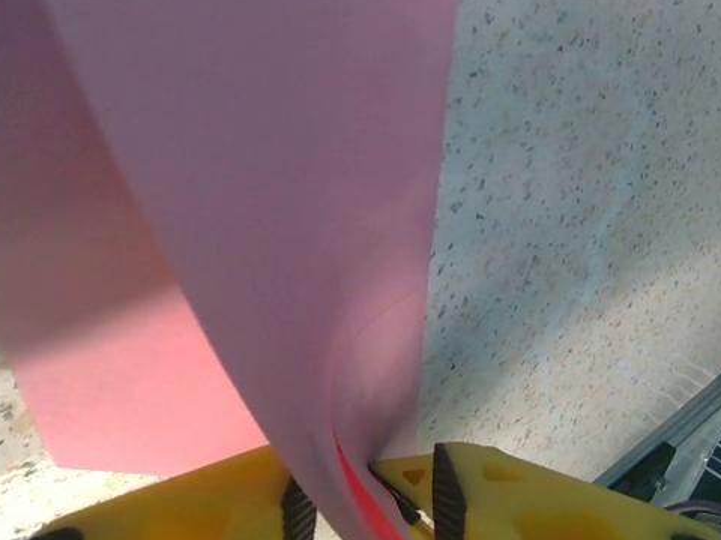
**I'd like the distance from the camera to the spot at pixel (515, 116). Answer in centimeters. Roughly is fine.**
15 cm

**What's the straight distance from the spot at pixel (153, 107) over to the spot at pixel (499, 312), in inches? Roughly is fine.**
5 in

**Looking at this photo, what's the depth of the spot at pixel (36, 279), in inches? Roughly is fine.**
4 in

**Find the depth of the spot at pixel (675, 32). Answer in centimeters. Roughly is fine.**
18 cm

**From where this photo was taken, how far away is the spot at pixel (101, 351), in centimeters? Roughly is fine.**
11 cm

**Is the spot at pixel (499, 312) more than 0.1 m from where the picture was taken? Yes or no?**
yes

